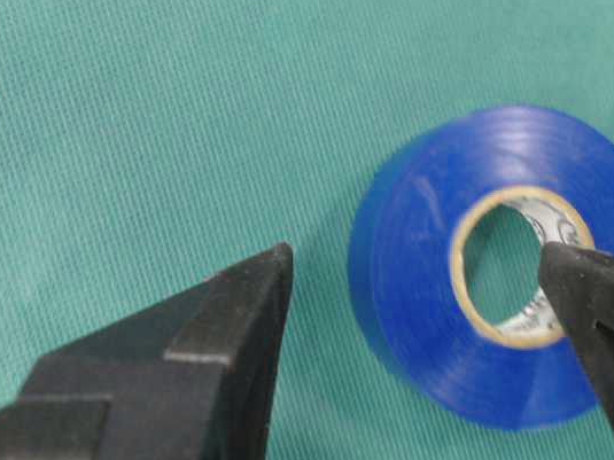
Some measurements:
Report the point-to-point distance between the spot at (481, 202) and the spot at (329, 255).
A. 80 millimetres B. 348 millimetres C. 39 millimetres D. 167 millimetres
C
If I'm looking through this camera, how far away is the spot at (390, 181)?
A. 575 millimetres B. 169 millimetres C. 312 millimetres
B
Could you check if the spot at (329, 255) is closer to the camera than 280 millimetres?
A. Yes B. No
A
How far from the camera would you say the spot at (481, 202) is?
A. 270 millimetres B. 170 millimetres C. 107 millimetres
B
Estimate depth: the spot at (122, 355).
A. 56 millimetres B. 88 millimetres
B
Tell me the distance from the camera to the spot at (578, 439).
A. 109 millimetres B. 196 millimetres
B
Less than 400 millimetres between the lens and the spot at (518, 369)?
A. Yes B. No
A
